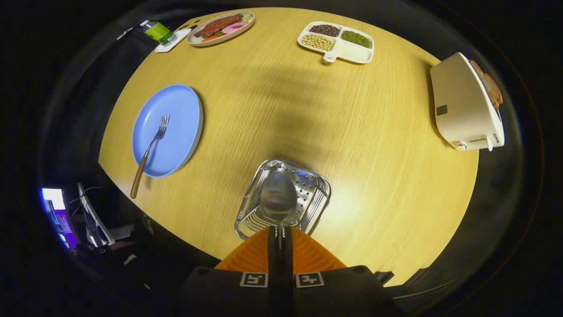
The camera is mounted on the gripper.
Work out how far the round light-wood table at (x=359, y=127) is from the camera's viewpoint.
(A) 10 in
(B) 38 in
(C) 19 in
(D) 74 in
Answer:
(A) 10 in
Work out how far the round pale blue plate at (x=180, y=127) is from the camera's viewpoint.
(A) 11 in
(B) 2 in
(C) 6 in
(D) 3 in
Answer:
(A) 11 in
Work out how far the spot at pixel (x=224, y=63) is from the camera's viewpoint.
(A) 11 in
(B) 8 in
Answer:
(A) 11 in
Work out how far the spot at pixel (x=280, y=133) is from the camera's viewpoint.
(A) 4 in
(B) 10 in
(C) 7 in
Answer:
(B) 10 in
